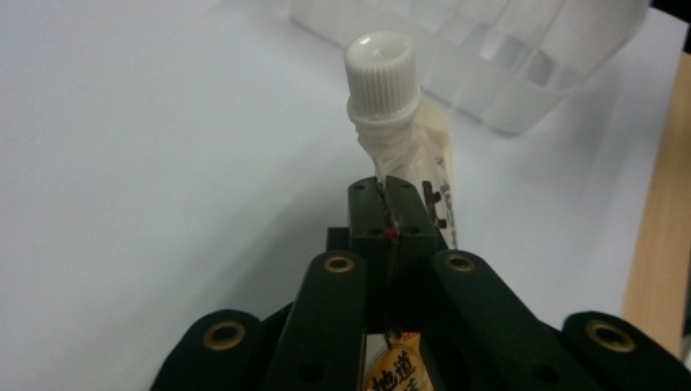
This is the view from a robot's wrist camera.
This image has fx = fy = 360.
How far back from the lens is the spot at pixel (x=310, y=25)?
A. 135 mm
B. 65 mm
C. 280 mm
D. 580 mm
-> C.
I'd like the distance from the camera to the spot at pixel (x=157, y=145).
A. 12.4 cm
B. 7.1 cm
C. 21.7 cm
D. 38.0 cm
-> C.
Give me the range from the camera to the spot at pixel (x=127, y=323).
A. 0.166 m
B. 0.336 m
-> A.
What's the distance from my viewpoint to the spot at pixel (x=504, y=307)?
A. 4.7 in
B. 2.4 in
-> B.
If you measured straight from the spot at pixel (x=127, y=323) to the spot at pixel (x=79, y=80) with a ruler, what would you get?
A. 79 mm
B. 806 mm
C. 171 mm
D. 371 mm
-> C.
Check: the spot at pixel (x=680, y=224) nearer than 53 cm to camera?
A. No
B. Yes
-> B.
